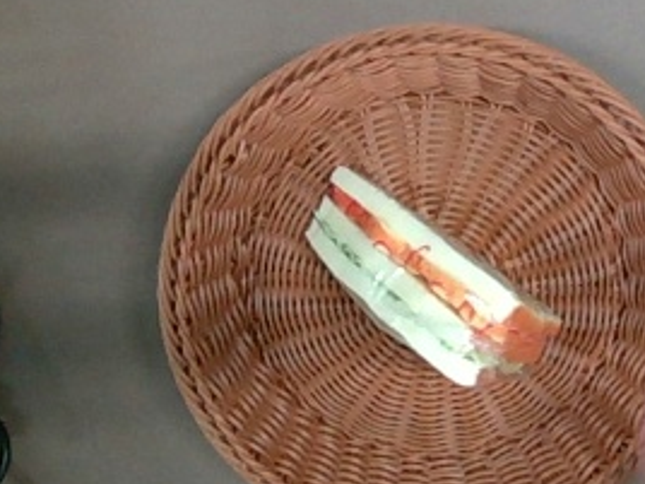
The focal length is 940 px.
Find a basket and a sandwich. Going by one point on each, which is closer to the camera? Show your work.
Basket: pixel (265, 393), depth ≈ 54.7 cm
Sandwich: pixel (427, 278), depth ≈ 45.6 cm
Depths: 45.6 < 54.7
Closer: sandwich
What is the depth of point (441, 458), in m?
0.559
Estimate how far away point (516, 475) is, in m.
0.543
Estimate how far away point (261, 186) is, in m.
0.526
